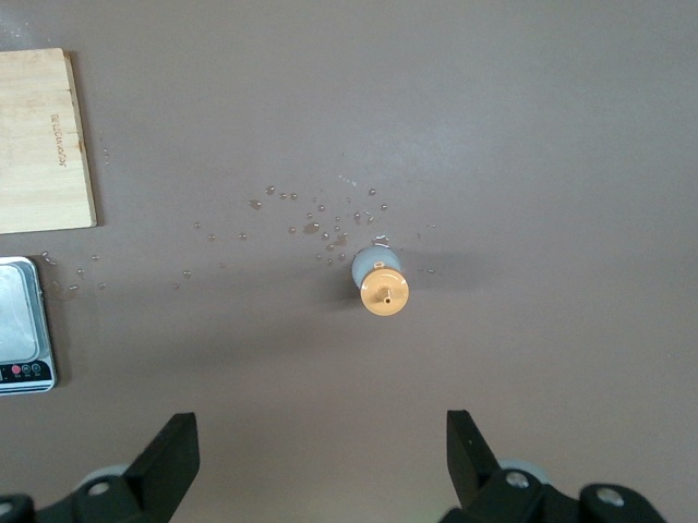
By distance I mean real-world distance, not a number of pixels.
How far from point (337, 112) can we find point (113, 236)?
37.0 cm

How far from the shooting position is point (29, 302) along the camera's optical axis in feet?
1.938

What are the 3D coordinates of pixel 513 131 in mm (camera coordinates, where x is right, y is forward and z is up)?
(229, 594, 187)

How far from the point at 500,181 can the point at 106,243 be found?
0.578m

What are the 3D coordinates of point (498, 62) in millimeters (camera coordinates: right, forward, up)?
(204, 580, 278)

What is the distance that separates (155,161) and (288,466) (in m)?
0.506

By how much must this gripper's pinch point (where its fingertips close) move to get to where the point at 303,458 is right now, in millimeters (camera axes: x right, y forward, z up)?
(-65, 502, -249)

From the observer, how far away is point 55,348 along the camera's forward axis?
0.635 m

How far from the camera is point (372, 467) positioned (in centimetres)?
66.9

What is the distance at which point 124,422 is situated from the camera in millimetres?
654

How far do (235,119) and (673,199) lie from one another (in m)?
0.643

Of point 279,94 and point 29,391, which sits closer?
point 279,94

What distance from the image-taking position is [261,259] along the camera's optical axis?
2.028 feet

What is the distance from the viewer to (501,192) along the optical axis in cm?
60.7

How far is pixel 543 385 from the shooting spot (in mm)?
652

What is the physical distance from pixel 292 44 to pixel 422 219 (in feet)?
0.991

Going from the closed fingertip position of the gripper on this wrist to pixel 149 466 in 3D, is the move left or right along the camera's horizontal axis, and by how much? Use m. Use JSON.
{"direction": "left", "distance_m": 0.044}

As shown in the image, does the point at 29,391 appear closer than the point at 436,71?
No

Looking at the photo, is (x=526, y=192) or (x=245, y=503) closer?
(x=526, y=192)

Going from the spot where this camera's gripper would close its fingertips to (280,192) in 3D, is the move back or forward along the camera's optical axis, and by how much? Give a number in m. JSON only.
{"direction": "forward", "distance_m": 0.441}

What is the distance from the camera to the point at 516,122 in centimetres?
59.3

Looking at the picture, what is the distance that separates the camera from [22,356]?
59.9cm

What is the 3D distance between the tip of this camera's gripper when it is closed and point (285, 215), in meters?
0.472

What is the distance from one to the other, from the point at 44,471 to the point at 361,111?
0.744 metres

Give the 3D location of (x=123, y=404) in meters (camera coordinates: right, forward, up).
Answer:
(-0.354, 0.650, -0.220)
